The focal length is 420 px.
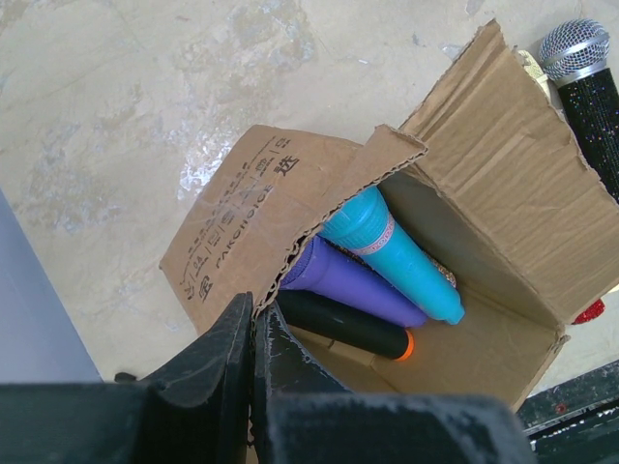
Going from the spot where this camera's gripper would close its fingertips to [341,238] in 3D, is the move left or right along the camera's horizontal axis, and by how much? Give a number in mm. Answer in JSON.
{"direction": "right", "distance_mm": 37}

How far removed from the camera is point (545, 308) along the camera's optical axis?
28.2 centimetres

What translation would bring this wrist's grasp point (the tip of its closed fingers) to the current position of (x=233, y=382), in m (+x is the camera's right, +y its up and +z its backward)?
(0.004, -0.003, 0.070)

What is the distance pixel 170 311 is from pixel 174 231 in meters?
0.090

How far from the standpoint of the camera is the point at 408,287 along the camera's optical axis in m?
0.319

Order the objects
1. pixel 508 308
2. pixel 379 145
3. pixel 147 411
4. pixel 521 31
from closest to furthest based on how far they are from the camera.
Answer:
pixel 147 411 < pixel 379 145 < pixel 508 308 < pixel 521 31

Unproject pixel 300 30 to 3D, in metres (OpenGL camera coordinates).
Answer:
(-0.010, 0.203, -0.420)

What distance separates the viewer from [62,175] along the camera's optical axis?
1.472 feet

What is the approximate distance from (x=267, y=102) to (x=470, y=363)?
0.310 metres

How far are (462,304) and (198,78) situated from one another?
0.341 m

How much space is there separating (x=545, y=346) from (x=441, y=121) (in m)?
0.218

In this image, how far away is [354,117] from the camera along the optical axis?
42.4 centimetres

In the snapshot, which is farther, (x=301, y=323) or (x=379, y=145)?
(x=301, y=323)

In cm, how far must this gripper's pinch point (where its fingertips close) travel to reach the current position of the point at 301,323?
19.4

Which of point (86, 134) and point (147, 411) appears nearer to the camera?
point (147, 411)

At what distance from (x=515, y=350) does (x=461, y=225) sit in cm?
15.6

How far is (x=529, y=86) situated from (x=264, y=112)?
0.277 m

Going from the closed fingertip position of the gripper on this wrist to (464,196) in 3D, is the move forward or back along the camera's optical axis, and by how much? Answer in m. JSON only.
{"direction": "forward", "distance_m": 0.078}

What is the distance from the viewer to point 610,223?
239 millimetres

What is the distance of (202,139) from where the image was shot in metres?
0.435

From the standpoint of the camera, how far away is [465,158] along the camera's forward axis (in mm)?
214

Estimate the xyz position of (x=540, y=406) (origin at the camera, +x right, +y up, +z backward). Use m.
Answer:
(0.233, -0.177, -0.437)

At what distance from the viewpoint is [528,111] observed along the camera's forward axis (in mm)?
208

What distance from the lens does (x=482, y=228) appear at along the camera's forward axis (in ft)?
0.782

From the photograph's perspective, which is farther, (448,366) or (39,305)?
(39,305)

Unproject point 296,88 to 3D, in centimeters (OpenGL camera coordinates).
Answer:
(-1.4, 14.6, -42.5)

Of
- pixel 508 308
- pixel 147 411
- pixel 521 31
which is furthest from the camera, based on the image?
pixel 521 31
